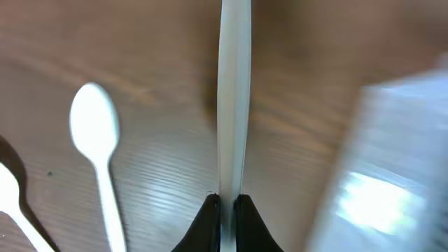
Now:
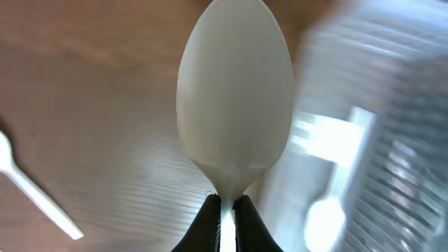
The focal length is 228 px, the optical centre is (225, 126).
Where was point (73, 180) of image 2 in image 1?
[86, 229]
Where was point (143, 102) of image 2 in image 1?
[177, 147]
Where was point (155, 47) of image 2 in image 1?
[197, 90]
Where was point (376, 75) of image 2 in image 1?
[432, 138]
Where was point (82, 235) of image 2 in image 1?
out of view
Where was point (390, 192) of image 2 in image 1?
out of view
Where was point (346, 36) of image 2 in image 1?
[403, 94]
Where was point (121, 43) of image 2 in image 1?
[162, 82]
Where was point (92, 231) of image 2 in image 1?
out of view
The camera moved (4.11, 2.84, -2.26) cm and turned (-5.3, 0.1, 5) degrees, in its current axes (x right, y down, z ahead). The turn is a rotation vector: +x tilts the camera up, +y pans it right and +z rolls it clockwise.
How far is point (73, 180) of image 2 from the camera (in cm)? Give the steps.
Match in image 1: (86, 229)
Lens distortion: small
Without the rotation = (86, 229) rotated by (5.3, -0.1, -5) degrees = (99, 216)
Shift in y = 216 − 180 = 36 px
Pixels from centre = 216 − 126 = 90 px
Depth = (focal length × move down − pixels from centre × move ahead) / shift = (228 × 2.84 − 90 × (-2.26)) / 36 = (647.52 − (-203.4)) / 36 = 850.92 / 36 = 23.6 cm
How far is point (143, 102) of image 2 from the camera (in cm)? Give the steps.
Match in image 1: (177, 147)
Lens distortion: small
Without the rotation = (177, 147) rotated by (5.3, -0.1, -5) degrees = (178, 130)
Shift in x = 178 − 143 = 35 px
Pixels from centre = 178 − 225 = -47 px
Depth = (focal length × move right − pixels from centre × move ahead) / shift = (228 × 4.11 − (-47) × (-2.26)) / 35 = (937.08 − 106.22) / 35 = 830.86 / 35 = 23.7 cm
